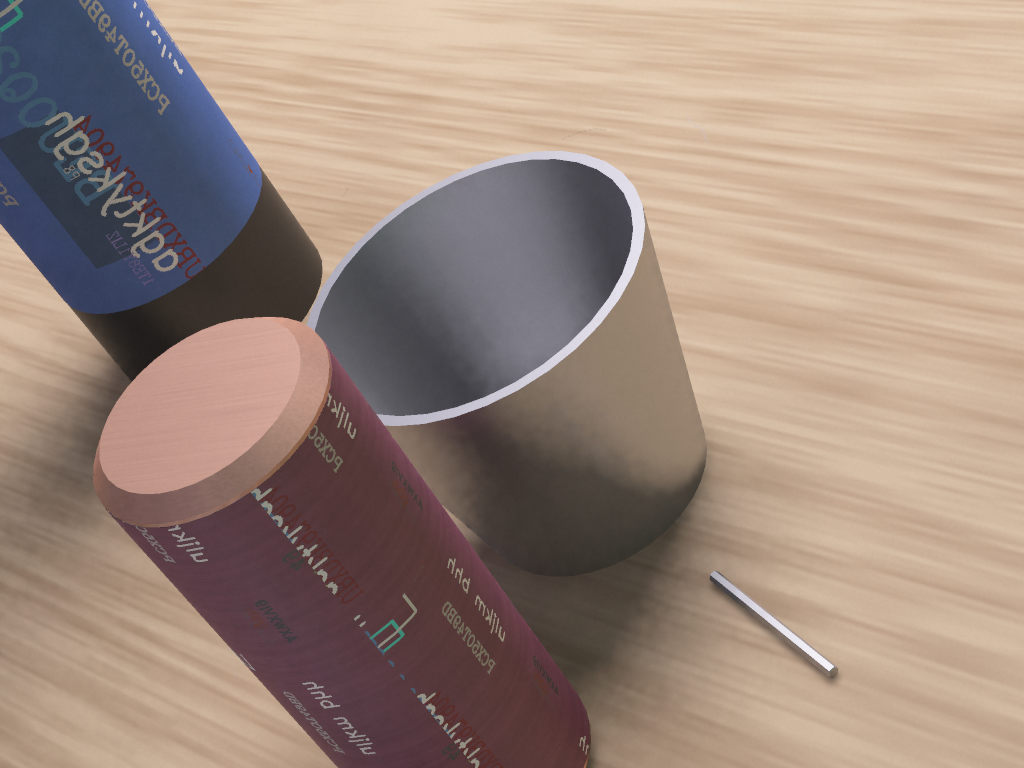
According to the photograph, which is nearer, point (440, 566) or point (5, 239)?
point (440, 566)

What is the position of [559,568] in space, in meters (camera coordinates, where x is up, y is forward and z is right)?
(-0.047, 0.481, 0.012)

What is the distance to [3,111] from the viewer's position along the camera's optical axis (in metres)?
0.535

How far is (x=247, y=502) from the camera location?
35.1cm

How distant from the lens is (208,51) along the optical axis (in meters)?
0.773

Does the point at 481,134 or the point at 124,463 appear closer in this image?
the point at 124,463

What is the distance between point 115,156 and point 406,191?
0.384ft

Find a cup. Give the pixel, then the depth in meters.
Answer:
(497, 317), 0.509 meters

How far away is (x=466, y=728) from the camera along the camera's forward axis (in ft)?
1.321

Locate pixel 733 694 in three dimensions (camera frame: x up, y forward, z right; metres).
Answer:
(-0.071, 0.436, 0.051)

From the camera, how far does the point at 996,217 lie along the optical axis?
505mm

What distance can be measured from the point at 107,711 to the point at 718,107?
0.259 metres

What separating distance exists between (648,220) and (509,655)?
19.8 centimetres

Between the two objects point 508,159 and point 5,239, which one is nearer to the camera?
point 508,159

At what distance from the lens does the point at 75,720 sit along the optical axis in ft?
1.736

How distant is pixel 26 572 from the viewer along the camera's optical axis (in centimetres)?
58.6

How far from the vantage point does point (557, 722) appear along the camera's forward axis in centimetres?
42.5

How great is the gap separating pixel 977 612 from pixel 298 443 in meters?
0.164
